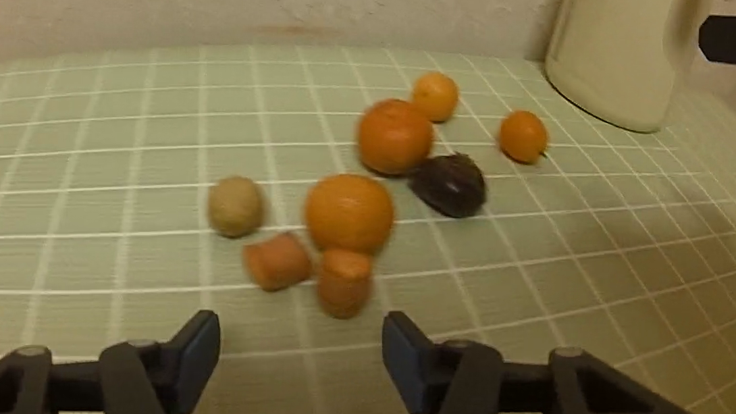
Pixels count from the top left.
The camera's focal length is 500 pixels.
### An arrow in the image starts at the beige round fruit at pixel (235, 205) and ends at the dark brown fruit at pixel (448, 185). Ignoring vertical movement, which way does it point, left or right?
right

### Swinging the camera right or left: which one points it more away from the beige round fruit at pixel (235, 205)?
right

